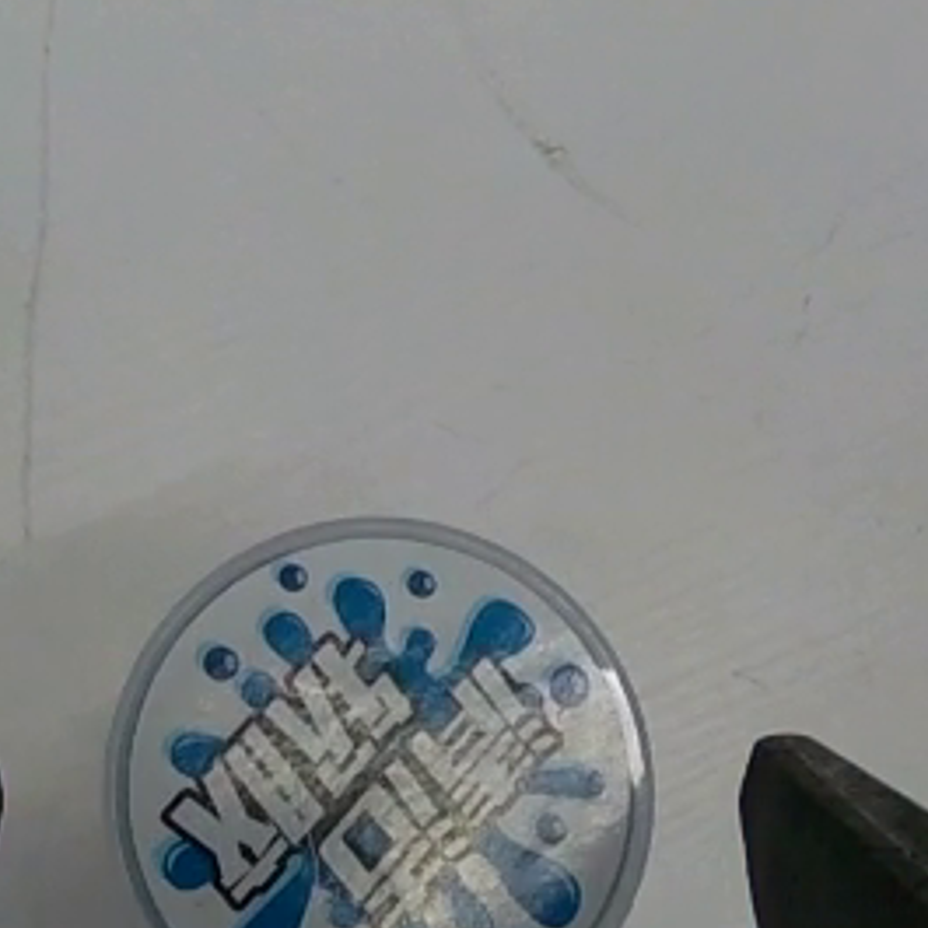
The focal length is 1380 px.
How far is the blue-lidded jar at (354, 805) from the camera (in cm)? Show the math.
True size ≈ 6.1 cm
Edge pixels: (144, 911), (621, 673)
Apparent size = √((621 − 144)² + (911 − 673)²) = 533 px
Depth = focal length × true size / apparent size = 1380 × 6.1 / 533 = 15.8 cm
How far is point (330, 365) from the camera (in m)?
0.242
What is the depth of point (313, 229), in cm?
24.8
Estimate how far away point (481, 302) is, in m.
0.248
